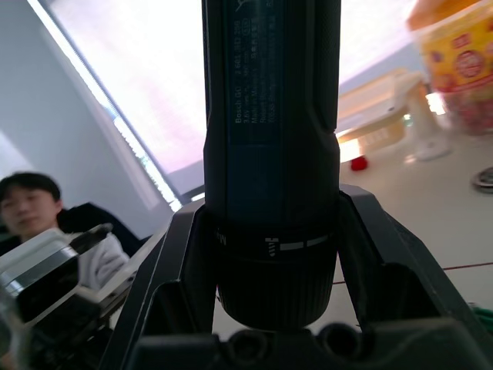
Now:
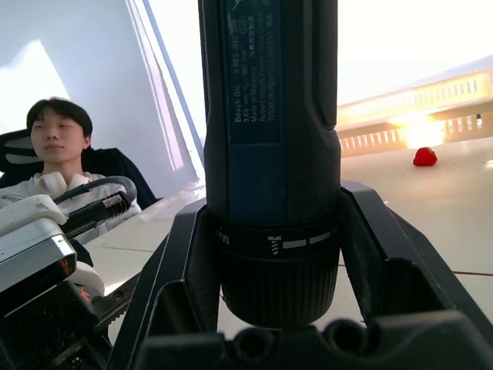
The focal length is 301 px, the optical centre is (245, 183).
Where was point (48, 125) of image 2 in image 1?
[17, 200]
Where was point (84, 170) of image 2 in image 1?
[63, 233]
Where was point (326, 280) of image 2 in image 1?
on the gripper
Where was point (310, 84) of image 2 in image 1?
on the gripper
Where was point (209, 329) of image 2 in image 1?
on the gripper
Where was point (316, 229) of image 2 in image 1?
on the gripper
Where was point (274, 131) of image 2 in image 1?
on the gripper
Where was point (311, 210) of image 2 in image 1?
on the gripper
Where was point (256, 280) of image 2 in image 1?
on the gripper
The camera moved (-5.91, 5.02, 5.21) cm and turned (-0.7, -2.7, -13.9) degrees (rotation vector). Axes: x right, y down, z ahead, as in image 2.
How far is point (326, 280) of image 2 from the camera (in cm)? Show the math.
Same point in image 1: it moves with the camera, so can't triangulate
Depth ≈ 8.5 cm
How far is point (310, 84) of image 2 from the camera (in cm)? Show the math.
Same point in image 1: it moves with the camera, so can't triangulate
Depth ≈ 6.7 cm
